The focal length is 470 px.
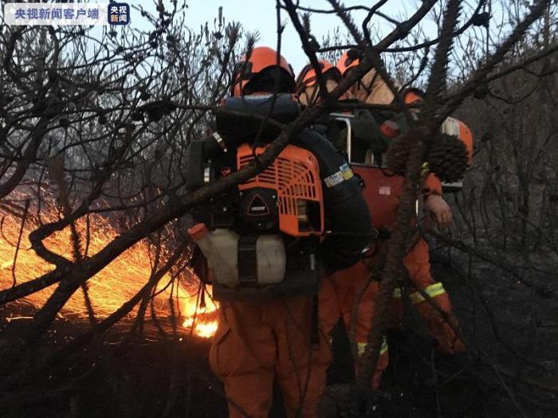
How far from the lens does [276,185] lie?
74.6 inches

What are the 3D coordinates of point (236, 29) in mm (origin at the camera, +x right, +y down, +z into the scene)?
(-159, -671, 1746)

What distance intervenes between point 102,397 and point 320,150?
216cm

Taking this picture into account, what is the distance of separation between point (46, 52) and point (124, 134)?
108 cm

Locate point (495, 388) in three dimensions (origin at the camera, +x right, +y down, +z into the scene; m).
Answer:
(1.28, 1.06, 2.78)

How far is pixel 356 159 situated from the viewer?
2918mm

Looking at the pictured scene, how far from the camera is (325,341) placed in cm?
233

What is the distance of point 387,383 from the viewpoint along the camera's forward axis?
3246 millimetres

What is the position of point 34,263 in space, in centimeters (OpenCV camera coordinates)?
(-260, 58, 499)

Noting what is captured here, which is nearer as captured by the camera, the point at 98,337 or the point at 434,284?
the point at 98,337

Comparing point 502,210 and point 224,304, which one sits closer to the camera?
point 224,304

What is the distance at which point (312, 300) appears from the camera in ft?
7.82

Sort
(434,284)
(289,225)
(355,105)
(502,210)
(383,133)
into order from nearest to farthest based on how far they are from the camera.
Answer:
1. (355,105)
2. (289,225)
3. (383,133)
4. (434,284)
5. (502,210)

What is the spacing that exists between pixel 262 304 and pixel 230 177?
925mm

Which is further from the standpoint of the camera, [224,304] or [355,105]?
[224,304]

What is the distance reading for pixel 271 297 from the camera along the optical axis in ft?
6.43

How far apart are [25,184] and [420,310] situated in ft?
9.48

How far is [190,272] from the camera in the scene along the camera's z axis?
5418 mm

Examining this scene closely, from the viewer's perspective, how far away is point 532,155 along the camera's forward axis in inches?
214

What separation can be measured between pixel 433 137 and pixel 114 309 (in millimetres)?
4151

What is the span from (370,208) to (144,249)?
3.45 metres

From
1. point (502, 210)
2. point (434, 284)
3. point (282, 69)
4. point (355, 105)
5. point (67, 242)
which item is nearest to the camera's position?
point (355, 105)

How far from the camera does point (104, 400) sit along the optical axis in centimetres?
294
